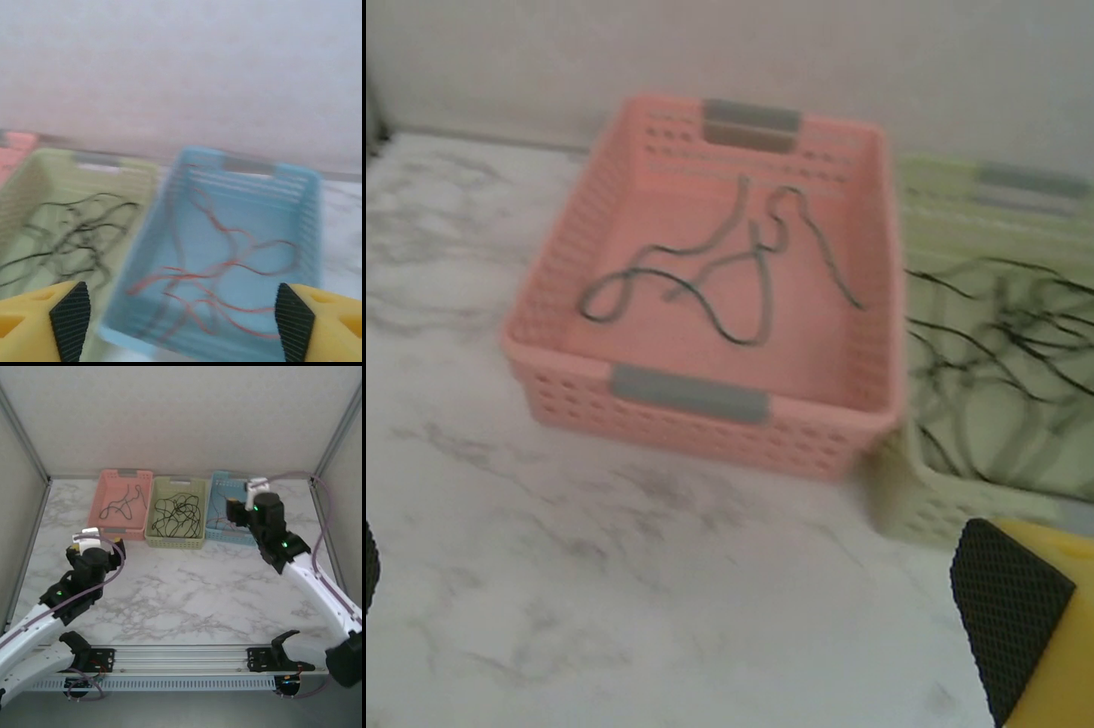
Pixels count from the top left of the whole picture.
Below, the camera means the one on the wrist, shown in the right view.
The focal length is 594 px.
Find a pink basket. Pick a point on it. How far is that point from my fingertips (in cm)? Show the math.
Where the fingertips would meet: at (665, 548), depth ~ 9.5 cm
Pink basket: at (684, 398), depth ~ 29.2 cm
Forward = object depth - fingertip depth = 29.2 - 9.5 = 19.7 cm
Right of the fingertips ~ 1.2 cm
Down from the fingertips ~ -1.2 cm
Distance = sqrt(forward**2 + right**2 + down**2) = sqrt(19.7**2 + 1.2**2 + (-1.2)**2) = 19.8 cm
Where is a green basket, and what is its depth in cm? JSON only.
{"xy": [935, 508], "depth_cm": 29.1}
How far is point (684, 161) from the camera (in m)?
0.508
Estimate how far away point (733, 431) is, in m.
0.319
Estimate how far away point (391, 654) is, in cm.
28.5
